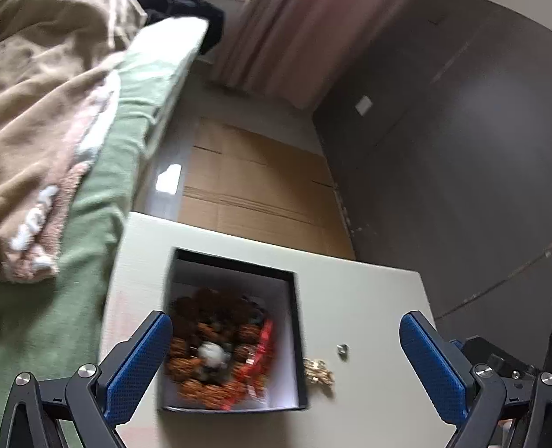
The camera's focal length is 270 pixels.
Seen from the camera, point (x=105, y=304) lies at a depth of 21.3 cm.
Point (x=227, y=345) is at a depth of 19.7 cm.
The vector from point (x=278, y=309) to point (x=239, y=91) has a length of 155.8 cm.
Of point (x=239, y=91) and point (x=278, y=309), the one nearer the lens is point (x=278, y=309).
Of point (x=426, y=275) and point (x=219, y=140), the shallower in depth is point (x=426, y=275).
